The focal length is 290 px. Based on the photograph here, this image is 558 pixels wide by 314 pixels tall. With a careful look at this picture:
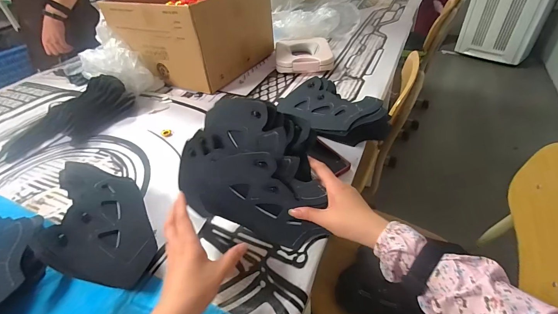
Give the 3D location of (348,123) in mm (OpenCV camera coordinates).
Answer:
(132, -64, 539)

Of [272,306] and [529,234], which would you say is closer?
[272,306]

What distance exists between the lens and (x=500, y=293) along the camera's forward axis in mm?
264

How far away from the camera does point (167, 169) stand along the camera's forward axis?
573 mm

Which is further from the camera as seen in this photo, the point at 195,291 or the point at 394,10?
the point at 394,10

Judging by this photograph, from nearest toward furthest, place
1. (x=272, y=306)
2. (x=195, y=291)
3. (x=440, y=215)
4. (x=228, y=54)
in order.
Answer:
1. (x=195, y=291)
2. (x=272, y=306)
3. (x=228, y=54)
4. (x=440, y=215)

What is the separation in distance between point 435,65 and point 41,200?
229.8 centimetres

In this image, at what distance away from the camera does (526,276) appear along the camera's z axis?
1.405ft

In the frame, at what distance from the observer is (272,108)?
1.299 feet

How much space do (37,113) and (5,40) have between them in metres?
1.48

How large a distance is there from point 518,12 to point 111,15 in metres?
1.90

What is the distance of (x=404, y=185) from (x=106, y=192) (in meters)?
1.31

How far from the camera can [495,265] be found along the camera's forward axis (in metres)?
0.29

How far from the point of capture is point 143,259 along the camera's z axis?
1.302ft

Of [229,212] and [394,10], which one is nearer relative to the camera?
[229,212]

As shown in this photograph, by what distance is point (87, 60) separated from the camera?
2.226 feet

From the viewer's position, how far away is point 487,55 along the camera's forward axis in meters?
1.76

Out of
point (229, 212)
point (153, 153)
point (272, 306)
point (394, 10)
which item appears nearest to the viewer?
point (272, 306)

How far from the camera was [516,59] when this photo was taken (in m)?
1.67

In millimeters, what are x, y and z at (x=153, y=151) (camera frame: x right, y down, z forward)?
(-265, -13, 607)

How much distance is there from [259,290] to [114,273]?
7.36 inches

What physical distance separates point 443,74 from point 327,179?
6.884 ft

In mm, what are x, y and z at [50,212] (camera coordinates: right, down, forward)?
(-396, 95, 501)
